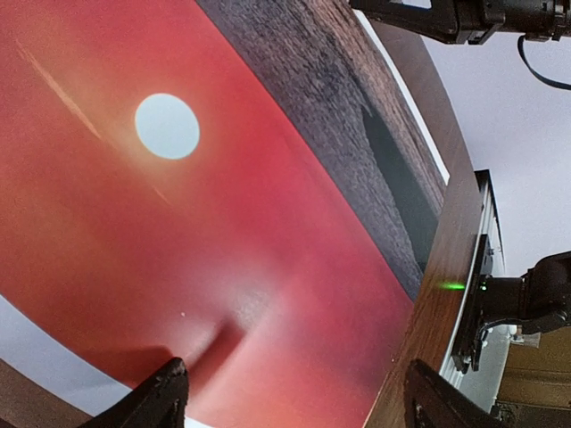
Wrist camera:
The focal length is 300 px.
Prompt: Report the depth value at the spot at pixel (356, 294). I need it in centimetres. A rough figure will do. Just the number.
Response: 16

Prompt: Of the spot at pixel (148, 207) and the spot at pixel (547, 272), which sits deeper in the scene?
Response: spot at pixel (547, 272)

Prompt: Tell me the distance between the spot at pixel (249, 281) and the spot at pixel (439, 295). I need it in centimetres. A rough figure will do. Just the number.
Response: 21

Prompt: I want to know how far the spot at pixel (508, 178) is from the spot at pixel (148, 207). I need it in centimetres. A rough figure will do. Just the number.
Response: 54

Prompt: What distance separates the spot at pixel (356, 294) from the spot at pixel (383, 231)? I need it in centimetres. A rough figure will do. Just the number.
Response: 5

